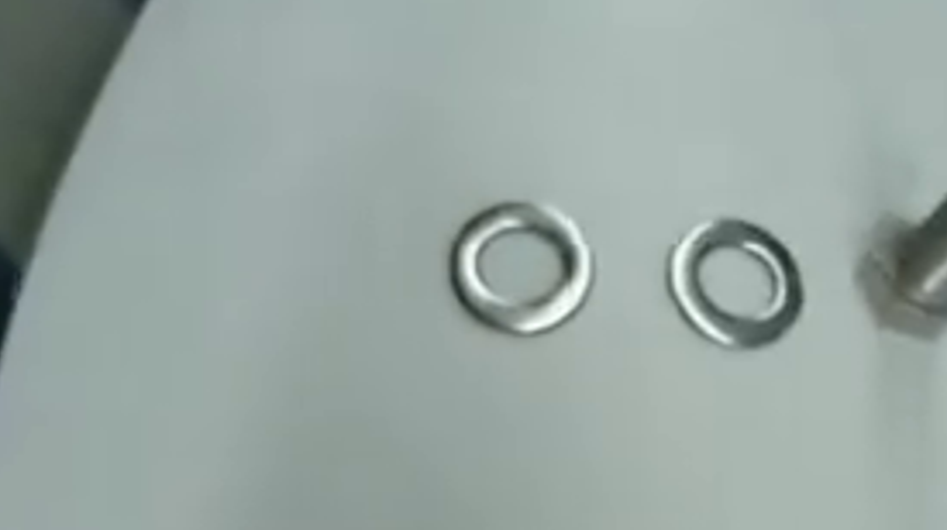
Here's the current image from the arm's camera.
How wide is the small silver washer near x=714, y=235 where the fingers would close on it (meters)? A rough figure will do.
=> Close to 0.04 m.
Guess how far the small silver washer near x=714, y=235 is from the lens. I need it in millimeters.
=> Maybe 185 mm.
